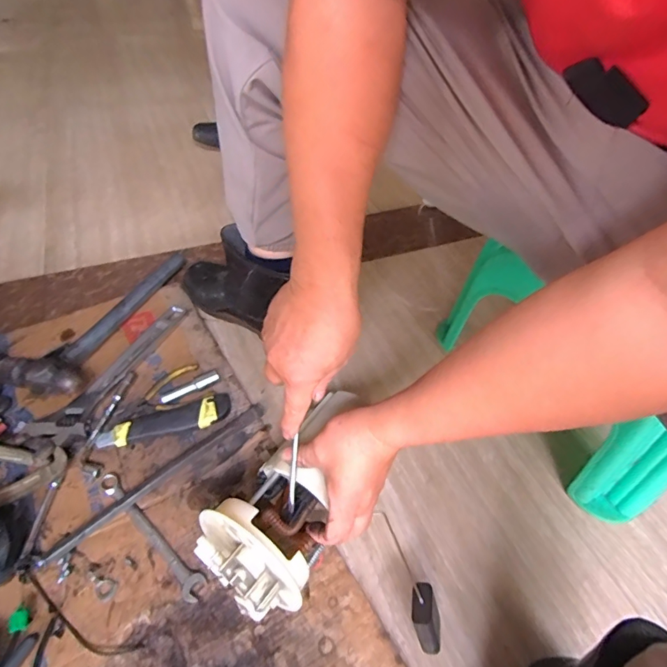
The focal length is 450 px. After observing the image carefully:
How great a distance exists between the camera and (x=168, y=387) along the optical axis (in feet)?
2.00

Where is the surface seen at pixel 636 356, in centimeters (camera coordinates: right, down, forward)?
(15.3, 1.1, 22.4)

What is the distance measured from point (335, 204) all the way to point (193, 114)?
124.4cm

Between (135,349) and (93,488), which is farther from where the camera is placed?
(135,349)

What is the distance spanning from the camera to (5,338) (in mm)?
659

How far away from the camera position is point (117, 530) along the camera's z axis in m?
0.48

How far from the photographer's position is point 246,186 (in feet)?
1.65

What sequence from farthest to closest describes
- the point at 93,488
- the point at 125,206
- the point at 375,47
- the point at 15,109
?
1. the point at 15,109
2. the point at 125,206
3. the point at 93,488
4. the point at 375,47

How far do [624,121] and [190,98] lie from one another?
1.45 meters

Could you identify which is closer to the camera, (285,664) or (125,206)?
(285,664)

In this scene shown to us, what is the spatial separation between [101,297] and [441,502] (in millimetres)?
625

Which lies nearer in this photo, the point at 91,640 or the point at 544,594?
the point at 91,640

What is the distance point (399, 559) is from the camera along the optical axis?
19.02 inches

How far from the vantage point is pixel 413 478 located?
1.794ft

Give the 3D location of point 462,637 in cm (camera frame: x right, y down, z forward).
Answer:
(12.7, 29.7, 43.6)

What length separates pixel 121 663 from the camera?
403 mm

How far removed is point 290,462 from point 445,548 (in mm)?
210

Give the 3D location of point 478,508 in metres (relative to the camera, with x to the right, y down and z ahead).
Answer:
(0.173, 0.210, 0.532)

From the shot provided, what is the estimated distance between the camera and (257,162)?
0.47 meters

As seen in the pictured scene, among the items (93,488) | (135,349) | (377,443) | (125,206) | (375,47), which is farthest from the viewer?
(125,206)

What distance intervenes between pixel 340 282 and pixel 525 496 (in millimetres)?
383

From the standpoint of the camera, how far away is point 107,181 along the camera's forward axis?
1.01m

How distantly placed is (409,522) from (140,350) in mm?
435
